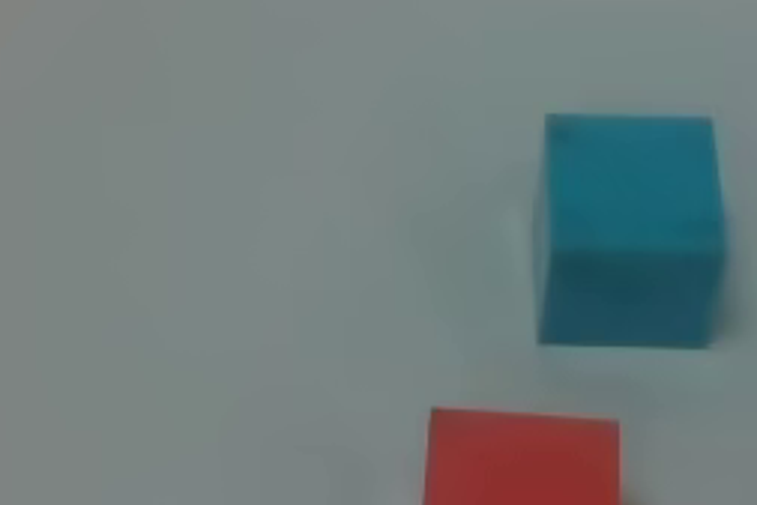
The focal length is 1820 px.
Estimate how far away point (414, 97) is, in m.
0.48
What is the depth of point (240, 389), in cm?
42.3
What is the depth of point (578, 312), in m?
0.43
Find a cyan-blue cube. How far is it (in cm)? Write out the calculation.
Position in the image: (635, 195)
Endpoints: (632, 118), (632, 345)
Size in pixels = 345 - 118 = 227 px
Physical size ~ 5.4 cm
Distance = focal length * physical size / size in pixels = 1820 * 5.4 / 227 = 43.3 cm
